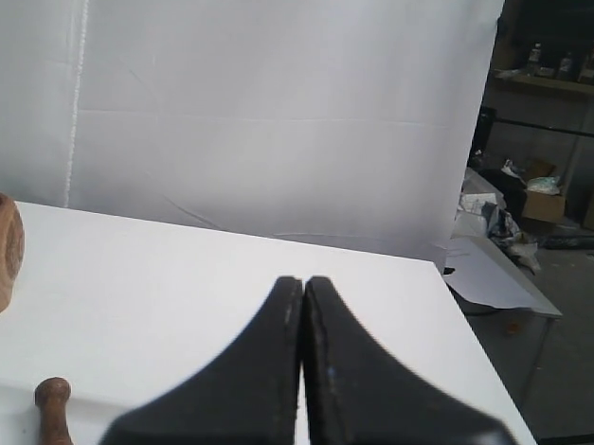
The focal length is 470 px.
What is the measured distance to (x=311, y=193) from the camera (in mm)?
818

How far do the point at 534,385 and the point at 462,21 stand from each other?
32.33 inches

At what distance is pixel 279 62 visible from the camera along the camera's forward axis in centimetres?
74.1

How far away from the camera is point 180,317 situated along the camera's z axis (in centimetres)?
51.4

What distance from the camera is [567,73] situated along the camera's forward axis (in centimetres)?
323.2

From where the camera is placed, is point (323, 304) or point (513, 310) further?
point (513, 310)

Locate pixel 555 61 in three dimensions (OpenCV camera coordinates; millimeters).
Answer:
(1785, -1117, 3213)

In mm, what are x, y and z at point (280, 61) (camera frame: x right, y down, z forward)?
(-26, -259, 740)

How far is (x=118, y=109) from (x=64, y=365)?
0.480 metres

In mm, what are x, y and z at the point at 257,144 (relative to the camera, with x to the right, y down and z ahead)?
(-68, -133, 789)

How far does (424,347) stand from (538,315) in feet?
1.937

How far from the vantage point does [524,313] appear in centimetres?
100.0

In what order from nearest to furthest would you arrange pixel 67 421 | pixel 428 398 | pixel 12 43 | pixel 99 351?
pixel 428 398 → pixel 67 421 → pixel 99 351 → pixel 12 43

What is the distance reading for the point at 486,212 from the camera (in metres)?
3.045

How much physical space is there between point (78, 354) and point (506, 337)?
878 millimetres

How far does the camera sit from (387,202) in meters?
0.815

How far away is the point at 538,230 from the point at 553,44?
1.277 metres

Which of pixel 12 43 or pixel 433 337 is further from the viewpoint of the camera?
pixel 12 43

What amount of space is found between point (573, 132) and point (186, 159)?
3.404 m

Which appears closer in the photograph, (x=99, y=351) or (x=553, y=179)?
(x=99, y=351)

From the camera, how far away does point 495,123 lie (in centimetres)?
339.7

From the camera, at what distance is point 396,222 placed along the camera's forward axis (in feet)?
2.711

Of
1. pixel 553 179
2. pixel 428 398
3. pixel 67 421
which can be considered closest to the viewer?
pixel 428 398
